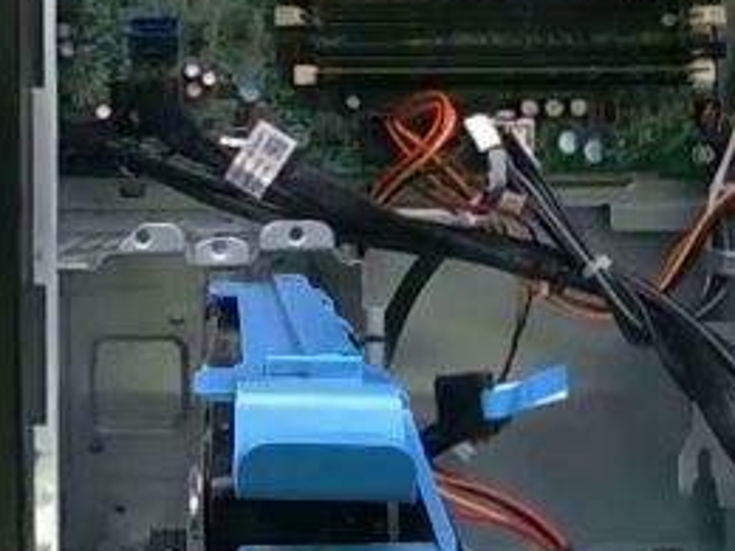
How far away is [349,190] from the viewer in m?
0.337

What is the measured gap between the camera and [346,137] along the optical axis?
0.407 meters

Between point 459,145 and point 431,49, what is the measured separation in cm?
5.6

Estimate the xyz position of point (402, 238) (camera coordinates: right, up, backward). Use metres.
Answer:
(0.010, 0.012, -0.352)

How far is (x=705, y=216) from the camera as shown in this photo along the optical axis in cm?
41.2

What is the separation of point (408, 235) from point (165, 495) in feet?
0.486

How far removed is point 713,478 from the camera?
1.298 feet

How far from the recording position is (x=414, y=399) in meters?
0.437

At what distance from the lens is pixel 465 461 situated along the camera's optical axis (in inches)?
17.43

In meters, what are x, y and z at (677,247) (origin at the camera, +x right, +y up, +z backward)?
(0.109, 0.011, -0.418)

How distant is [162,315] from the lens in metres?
0.418

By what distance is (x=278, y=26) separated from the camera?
1.303 feet

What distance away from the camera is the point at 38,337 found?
0.250 m

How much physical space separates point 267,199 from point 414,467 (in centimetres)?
22.8

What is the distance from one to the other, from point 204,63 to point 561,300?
0.155 meters

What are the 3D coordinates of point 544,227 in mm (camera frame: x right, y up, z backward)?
(56, 16, -370)
